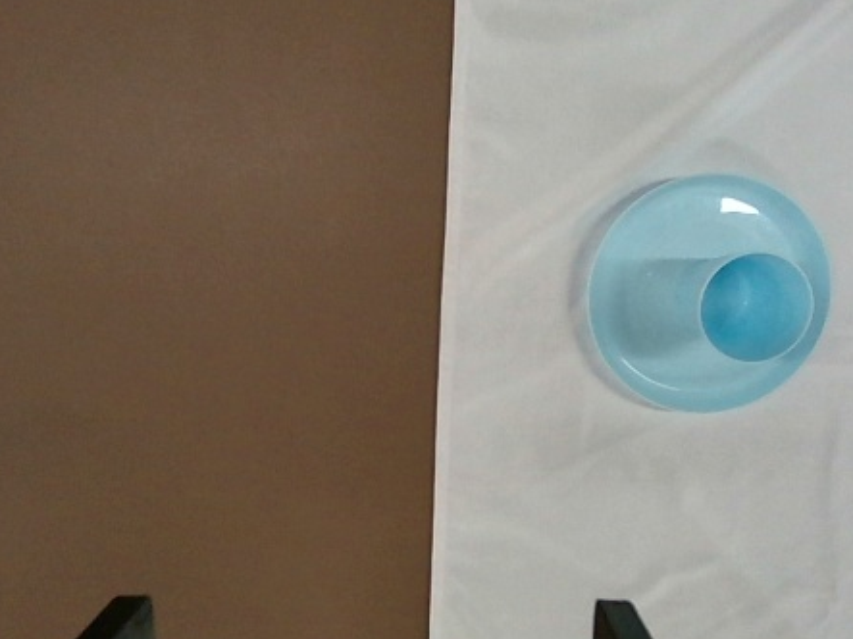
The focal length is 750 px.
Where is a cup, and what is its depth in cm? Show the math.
Pixel: (755, 306)
Opposite edges: (622, 307), (813, 307)
Size in the image = 813 − 622 = 191 px
Physical size ≈ 13.4 cm
Distance = focal length × physical size / size in the image = 750 × 13.4 / 191 = 52.6 cm
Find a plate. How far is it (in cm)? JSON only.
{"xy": [669, 230], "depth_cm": 57.5}
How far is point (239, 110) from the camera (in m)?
0.579
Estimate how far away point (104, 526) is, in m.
0.653
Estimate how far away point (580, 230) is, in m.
0.581
